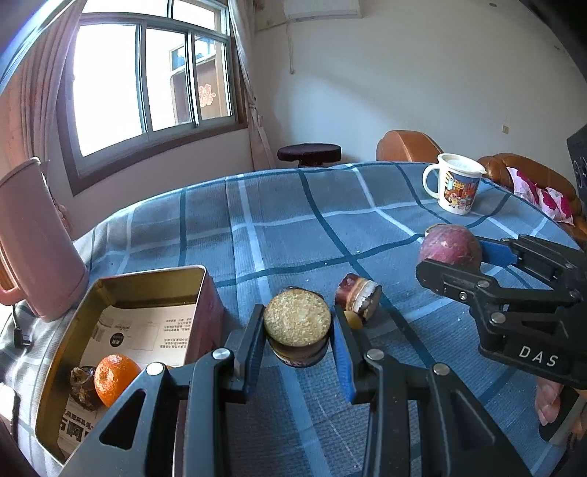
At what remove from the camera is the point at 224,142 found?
70.07 inches

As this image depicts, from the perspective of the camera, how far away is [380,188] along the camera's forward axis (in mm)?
382

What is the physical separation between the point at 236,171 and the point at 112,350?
215.1 cm

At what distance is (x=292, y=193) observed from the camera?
1.185 feet

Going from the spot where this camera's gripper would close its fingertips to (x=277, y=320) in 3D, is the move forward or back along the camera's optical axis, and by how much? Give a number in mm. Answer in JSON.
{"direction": "back", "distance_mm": 25}

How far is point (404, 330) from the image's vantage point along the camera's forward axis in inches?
6.67

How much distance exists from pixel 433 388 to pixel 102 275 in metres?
0.398

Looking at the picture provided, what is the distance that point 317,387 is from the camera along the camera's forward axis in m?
0.137

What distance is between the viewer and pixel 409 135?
1.195 m

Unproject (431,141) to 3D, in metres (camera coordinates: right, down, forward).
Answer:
(0.880, -0.719, 1.127)

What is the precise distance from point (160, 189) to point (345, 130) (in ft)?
6.397

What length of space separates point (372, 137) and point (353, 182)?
221.8 centimetres

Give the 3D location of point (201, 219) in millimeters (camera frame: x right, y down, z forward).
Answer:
(-144, -52, 324)

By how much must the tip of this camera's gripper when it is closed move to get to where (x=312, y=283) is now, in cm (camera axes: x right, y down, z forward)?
(1.8, -0.4, 9.8)

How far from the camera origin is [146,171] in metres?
1.054

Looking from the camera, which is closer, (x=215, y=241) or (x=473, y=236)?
(x=473, y=236)

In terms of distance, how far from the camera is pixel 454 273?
0.102 m

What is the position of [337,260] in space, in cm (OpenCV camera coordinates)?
(4.9, 0.8, 25.9)

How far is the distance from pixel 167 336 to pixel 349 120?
100.00 inches

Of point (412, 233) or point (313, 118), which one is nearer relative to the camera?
point (412, 233)

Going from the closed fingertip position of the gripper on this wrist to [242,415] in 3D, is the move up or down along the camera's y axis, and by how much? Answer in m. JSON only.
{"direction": "down", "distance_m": 0.075}

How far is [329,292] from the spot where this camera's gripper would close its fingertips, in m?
0.092

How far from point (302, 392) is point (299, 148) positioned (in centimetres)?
221.5

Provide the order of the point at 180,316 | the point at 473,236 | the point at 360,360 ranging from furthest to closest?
the point at 180,316
the point at 473,236
the point at 360,360

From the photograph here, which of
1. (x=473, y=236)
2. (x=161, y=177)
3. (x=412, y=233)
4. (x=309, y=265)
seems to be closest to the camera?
(x=473, y=236)

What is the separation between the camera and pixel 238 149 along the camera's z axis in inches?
79.85
